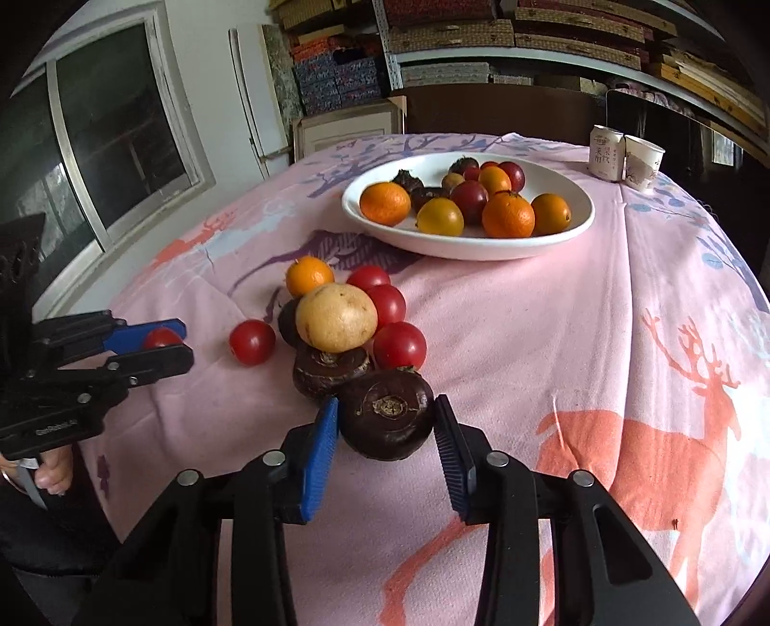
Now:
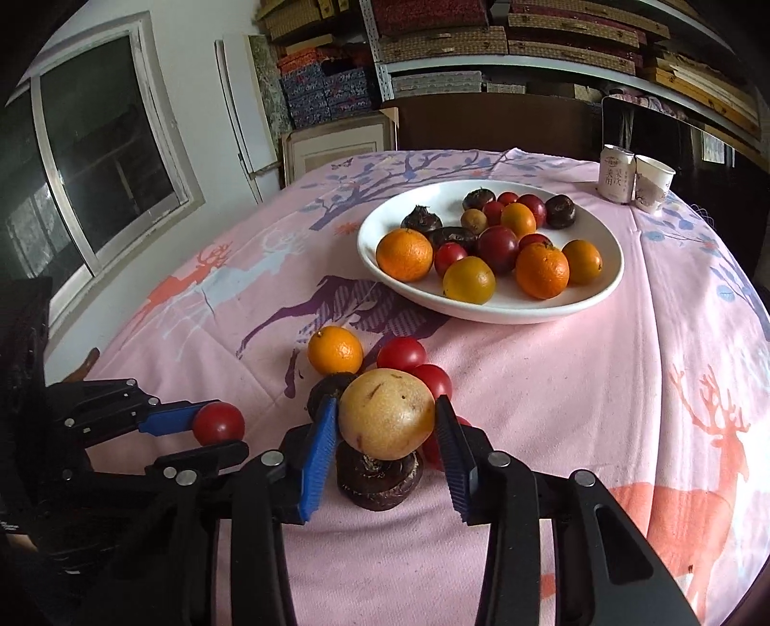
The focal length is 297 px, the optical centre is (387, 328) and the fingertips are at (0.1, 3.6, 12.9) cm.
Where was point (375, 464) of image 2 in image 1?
[330, 358]
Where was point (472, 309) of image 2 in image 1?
[437, 240]
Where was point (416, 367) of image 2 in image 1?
[374, 287]
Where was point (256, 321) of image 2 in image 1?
[248, 268]
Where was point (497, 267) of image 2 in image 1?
[468, 215]
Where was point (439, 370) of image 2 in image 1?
[395, 290]
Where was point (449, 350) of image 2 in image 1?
[414, 282]
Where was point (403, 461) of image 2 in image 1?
[352, 355]
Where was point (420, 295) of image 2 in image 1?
[392, 232]
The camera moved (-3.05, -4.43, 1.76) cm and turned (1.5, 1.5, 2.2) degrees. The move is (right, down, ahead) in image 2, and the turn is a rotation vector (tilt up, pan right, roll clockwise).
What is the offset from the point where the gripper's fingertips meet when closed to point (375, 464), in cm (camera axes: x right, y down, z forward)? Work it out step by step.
Same point in image 1: (330, 358)
Lens distortion: too large to triangulate
Depth ≈ 13.0 cm
Right of the camera ≈ -0.5 cm
Down from the camera ≈ 6.5 cm
Offset = (right, down, depth) − fingertips = (-0.5, 6.5, 13.0) − (0.1, 3.6, 12.9) = (-0.6, 2.9, 0.1) cm
Would the fingertips close on that exact spot? no
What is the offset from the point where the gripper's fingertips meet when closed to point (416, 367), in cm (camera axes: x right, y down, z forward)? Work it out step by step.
Same point in image 1: (374, 287)
Lens distortion: small
Corrected for the turn = (374, 287) rotated by (-1.5, -1.5, -2.2) degrees = (365, 296)
Disparity in y = 296 − 367 = -71 px
Pixels from centre = 296 − 328 = -32 px
Depth = (focal length × move down − pixels from centre × move ahead) ÷ disparity = (297 × (-4.43) − (-32) × 1.76) ÷ (-71) = (-1315.71 − (-56.32)) ÷ (-71) = -1259.39 ÷ (-71) = 17.7 cm
Right of the camera = (x − centre x) × depth ÷ focal length = (416 − 387) × 17.7 ÷ 297 = 1.7 cm
Down from the camera = (y − centre y) × depth ÷ focal length = (367 − 328) × 17.7 ÷ 297 = 2.3 cm
Offset = (right, down, depth) − fingertips = (1.7, 2.3, 17.7) − (0.1, 3.6, 12.9) = (1.6, -1.3, 4.8) cm
Would the fingertips close on that exact spot? no
